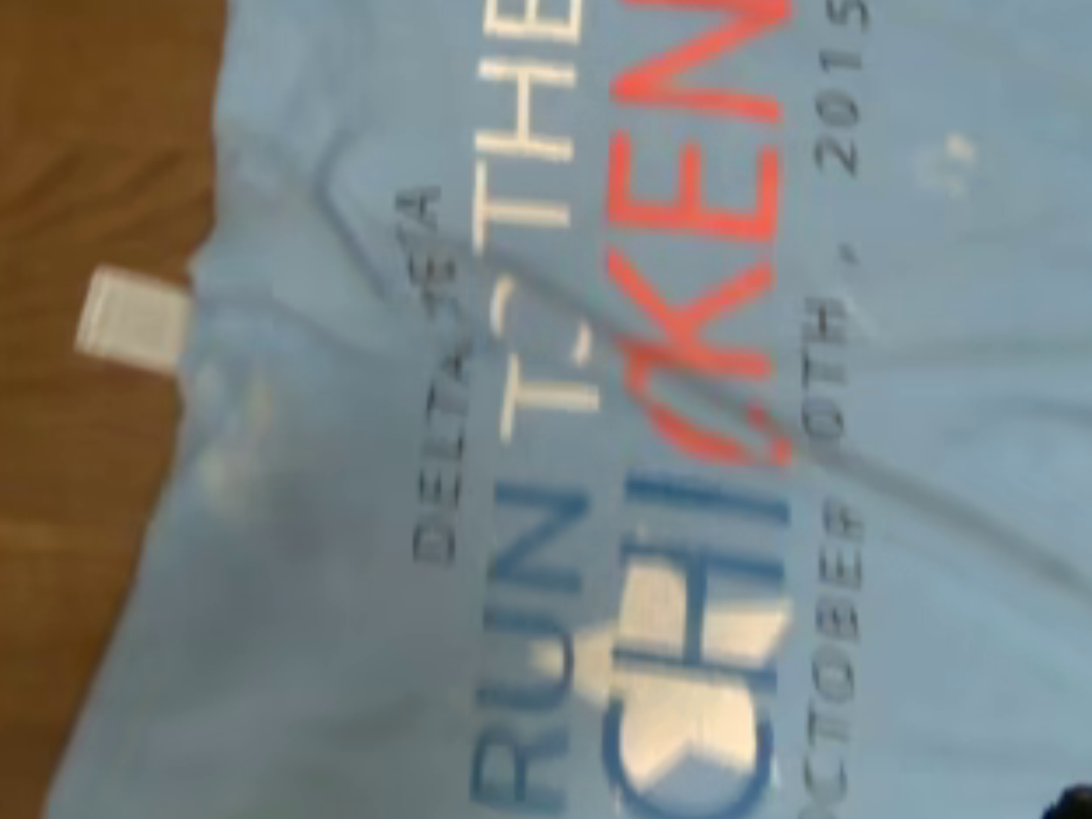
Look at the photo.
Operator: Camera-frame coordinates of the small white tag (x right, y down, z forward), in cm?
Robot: (-12.1, -3.5, 37.6)
